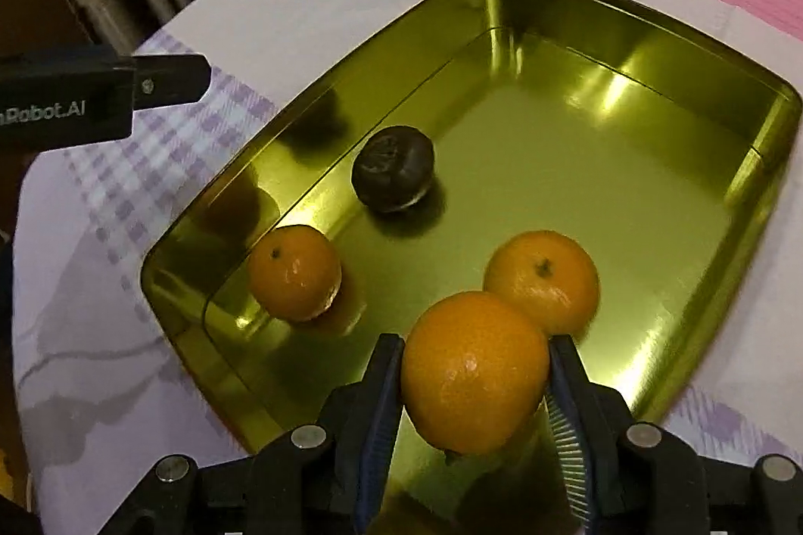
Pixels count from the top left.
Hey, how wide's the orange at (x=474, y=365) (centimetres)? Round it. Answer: 3 cm.
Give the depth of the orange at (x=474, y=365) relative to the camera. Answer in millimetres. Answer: 99 mm.
